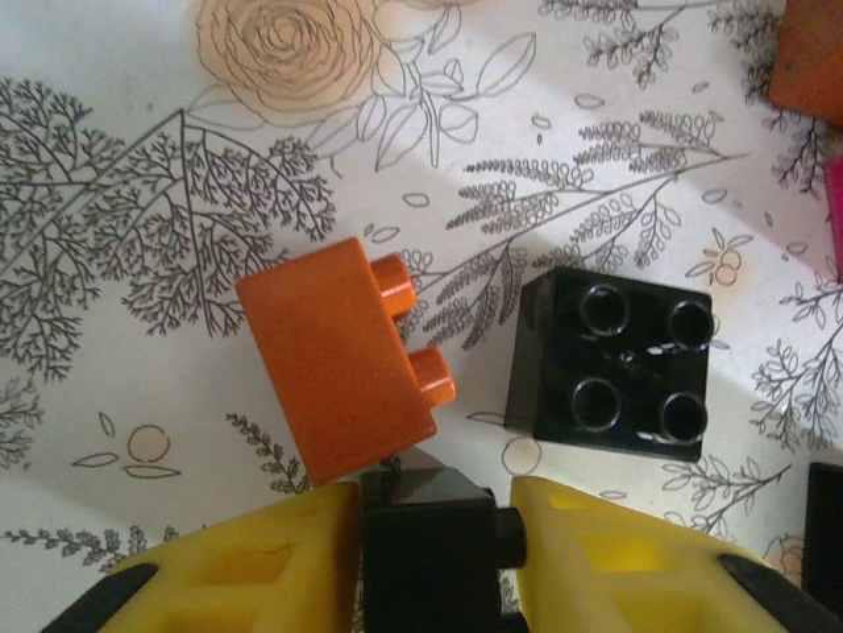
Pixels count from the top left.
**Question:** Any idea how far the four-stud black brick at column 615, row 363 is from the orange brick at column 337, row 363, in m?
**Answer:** approx. 0.049 m

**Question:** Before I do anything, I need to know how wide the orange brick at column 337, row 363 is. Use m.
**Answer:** approx. 0.019 m

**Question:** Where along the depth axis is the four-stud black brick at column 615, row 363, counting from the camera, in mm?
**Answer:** approx. 90 mm

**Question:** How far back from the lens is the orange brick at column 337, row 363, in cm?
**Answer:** approx. 7.3 cm

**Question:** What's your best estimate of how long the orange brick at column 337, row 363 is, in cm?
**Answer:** approx. 3.1 cm

